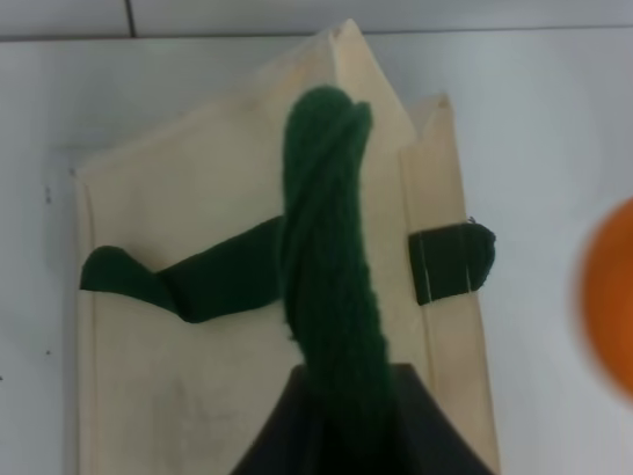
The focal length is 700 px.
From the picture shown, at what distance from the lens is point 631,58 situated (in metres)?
0.522

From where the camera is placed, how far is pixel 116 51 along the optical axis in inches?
18.25

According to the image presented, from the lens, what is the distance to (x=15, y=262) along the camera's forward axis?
42.9 centimetres

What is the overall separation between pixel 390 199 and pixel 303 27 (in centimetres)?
13.6

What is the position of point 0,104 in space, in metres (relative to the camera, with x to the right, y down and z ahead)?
(-0.196, -0.082, 0.446)

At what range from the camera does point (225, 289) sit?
40.8cm

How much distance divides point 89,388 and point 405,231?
0.213m

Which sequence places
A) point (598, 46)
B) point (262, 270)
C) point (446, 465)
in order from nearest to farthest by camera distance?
point (446, 465)
point (262, 270)
point (598, 46)

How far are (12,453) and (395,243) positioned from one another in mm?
255

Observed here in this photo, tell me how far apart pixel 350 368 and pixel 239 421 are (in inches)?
13.35

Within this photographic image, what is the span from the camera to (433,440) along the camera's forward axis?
0.316 ft

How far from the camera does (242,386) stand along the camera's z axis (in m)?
0.423

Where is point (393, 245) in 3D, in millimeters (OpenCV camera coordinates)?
(48, 5, 435)

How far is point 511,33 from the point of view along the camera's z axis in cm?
51.1

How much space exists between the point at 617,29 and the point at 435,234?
22.7 cm

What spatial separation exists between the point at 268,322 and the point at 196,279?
51mm

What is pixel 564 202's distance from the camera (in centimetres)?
49.1

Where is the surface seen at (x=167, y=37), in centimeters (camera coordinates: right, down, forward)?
(-9.9, -13.3, 47.3)

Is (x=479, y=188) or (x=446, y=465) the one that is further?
(x=479, y=188)

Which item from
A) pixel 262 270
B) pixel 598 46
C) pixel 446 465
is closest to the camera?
pixel 446 465

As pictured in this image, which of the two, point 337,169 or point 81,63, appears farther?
point 81,63

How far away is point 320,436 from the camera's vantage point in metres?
0.100

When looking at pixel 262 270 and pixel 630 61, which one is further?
pixel 630 61
